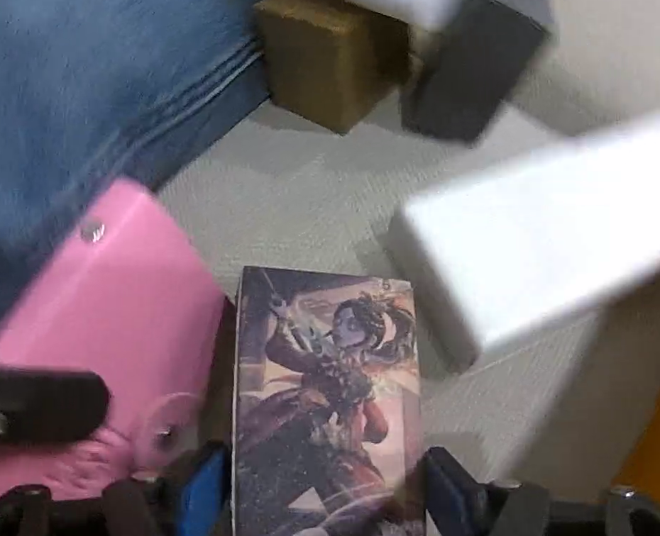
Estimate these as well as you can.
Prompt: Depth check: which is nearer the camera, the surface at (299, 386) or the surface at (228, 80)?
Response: surface at (299, 386)

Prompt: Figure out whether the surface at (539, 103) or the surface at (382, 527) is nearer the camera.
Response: surface at (382, 527)

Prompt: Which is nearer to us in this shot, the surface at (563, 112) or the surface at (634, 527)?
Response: surface at (634, 527)

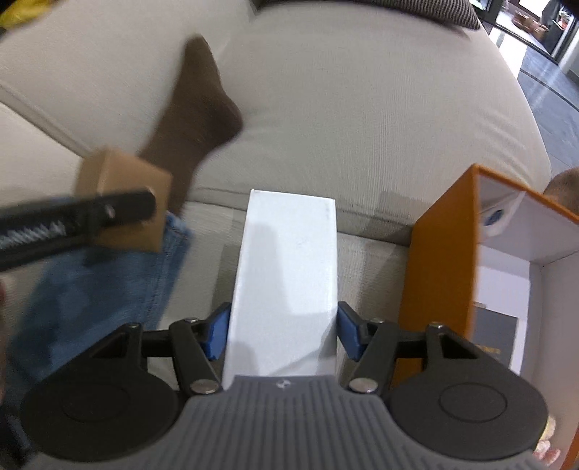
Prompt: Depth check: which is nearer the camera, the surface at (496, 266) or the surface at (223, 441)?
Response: surface at (223, 441)

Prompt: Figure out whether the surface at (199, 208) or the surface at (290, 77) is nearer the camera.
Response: surface at (199, 208)

